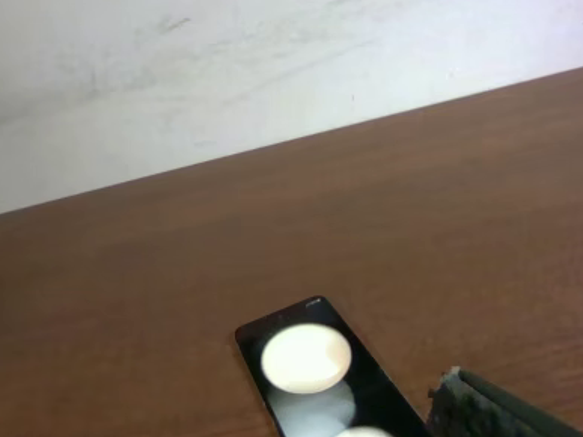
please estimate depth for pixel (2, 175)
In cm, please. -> That's 59.6cm.
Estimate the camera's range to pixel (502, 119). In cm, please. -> Its depth is about 55.7cm.
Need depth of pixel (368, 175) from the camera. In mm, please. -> Around 513mm.
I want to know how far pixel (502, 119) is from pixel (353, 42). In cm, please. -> Looks like 18.2cm.
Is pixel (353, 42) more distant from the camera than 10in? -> yes
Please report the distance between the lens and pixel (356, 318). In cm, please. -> About 34.7cm from the camera.
